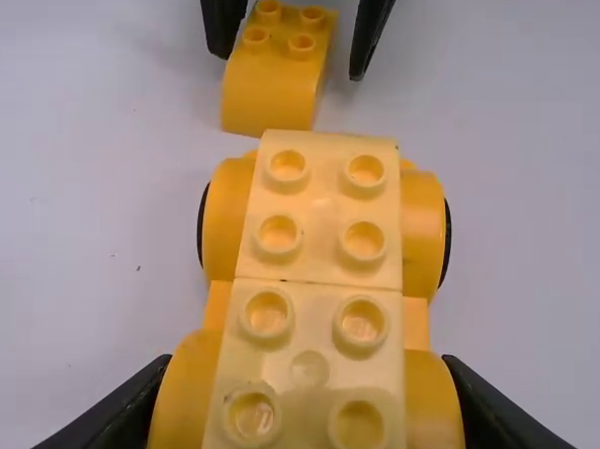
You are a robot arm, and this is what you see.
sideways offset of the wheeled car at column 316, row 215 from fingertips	right 0.3cm
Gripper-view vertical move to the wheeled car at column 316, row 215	up
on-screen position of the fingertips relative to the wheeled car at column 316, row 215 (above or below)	below
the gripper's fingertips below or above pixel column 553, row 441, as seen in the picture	above
